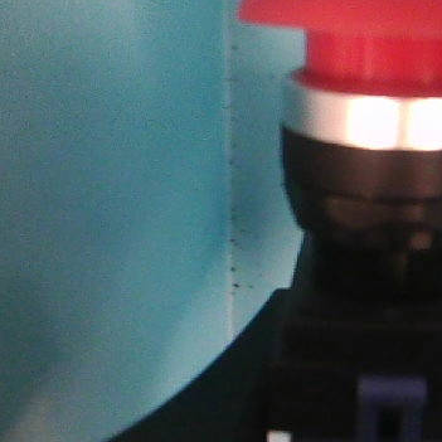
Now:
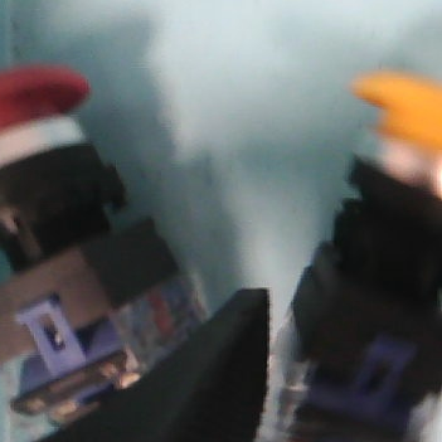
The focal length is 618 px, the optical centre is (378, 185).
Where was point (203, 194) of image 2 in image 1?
hidden
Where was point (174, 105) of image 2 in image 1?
hidden
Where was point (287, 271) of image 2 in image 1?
out of view
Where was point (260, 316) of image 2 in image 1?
on the gripper
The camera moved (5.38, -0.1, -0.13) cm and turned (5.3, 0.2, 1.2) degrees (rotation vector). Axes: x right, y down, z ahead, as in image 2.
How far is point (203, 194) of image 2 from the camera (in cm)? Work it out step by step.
Same point in image 1: hidden, so can't triangulate
Depth: about 17.0 cm
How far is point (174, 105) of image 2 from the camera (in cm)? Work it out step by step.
Same point in image 1: hidden, so can't triangulate
Depth: about 17.1 cm
